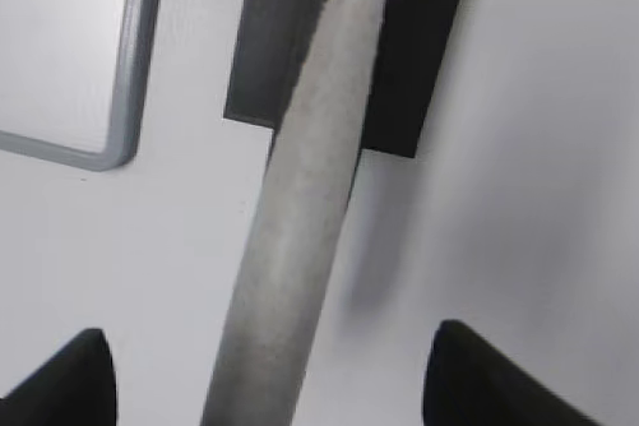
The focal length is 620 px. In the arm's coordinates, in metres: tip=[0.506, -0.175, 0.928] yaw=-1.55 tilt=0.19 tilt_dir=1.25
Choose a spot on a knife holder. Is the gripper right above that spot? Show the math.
Knife holder: pixel (417, 65)
Going straight down, the gripper lands at: (271, 376)
Error right in the image ≈ 0.033 m
Error up in the image ≈ 0.045 m
Image right, in the arm's axes = (cos(yaw), sin(yaw)) = (cos(-1.55), sin(-1.55)) = (0.021, -1.000)
Image up, in the arm's axes = (-sin(yaw), cos(yaw)) = (1.000, 0.021)
Move = error right × image right + error up × image up = 0.033 × (0.021, -1.000) + 0.045 × (1.000, 0.021) = (0.046, -0.032) m
Target = tip + move = (0.506, -0.175) + (0.046, -0.032) = (0.552, -0.207) m
Distance to move = √(0.046² + (-0.032)²) = 0.056 m
Lined up (within 0.02 m)? 0.056 ≥ 0.02, so no
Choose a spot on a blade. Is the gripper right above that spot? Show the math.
Blade: pixel (288, 258)
Going straight down, the gripper lands at: (271, 376)
Error right in the image ≈ 0.002 m
Error up in the image ≈ 0.023 m
Image right, in the arm's axes = (cos(yaw), sin(yaw)) = (cos(-1.55), sin(-1.55)) = (0.021, -1.000)
Image up, in the arm's axes = (-sin(yaw), cos(yaw)) = (1.000, 0.021)
Move = error right × image right + error up × image up = 0.002 × (0.021, -1.000) + 0.023 × (1.000, 0.021) = (0.023, -0.002) m
Target = tip + move = (0.506, -0.175) + (0.023, -0.002) = (0.529, -0.177) m
Distance to move = √(0.023² + (-0.002)²) = 0.023 m
Lined up (within 0.02 m)? 0.023 ≥ 0.02, so no
